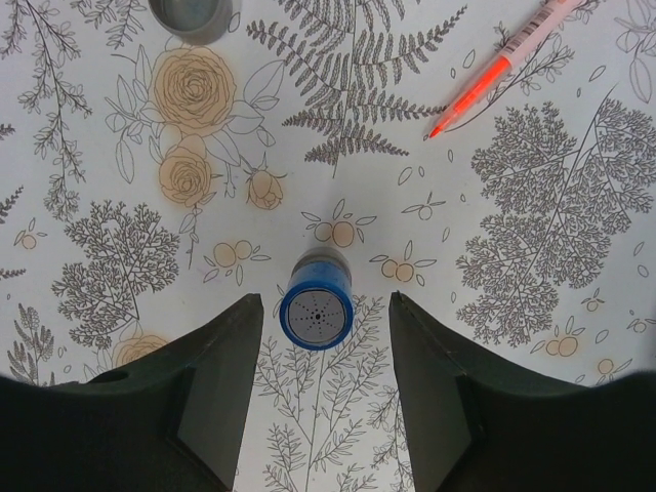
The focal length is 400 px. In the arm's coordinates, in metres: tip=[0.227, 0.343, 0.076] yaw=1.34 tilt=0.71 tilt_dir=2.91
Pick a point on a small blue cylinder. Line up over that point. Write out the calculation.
Small blue cylinder: at (318, 302)
Spot straight below the gripper: (324, 302)
Offset right in the picture ≈ -0.002 m
Offset up in the picture ≈ 0.001 m
Picture right, in the arm's axes = (cos(yaw), sin(yaw)) = (cos(1.34), sin(1.34)) = (0.229, 0.973)
Picture up, in the arm's axes = (-sin(yaw), cos(yaw)) = (-0.973, 0.229)
Move = offset right × picture right + offset up × picture up = -0.002 × (0.229, 0.973) + 0.001 × (-0.973, 0.229) = (-0.001, -0.002) m
Target = tip + move = (0.227, 0.343) + (-0.001, -0.002) = (0.226, 0.341) m
Length of the move = √((-0.001)² + (-0.002)²) = 0.002 m
Lined up already (within 0.02 m)? 0.002 < 0.02, so yes
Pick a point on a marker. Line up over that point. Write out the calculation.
Marker: at (520, 48)
Spot straight below the gripper: (324, 302)
Offset right in the picture ≈ 0.085 m
Offset up in the picture ≈ 0.102 m
Picture right, in the arm's axes = (cos(yaw), sin(yaw)) = (cos(1.34), sin(1.34)) = (0.229, 0.973)
Picture up, in the arm's axes = (-sin(yaw), cos(yaw)) = (-0.973, 0.229)
Move = offset right × picture right + offset up × picture up = 0.085 × (0.229, 0.973) + 0.102 × (-0.973, 0.229) = (-0.080, 0.106) m
Target = tip + move = (0.227, 0.343) + (-0.080, 0.106) = (0.147, 0.449) m
Length of the move = √((-0.080)² + 0.106²) = 0.133 m
Lined up already (within 0.02 m)? 0.133 ≥ 0.02, so no
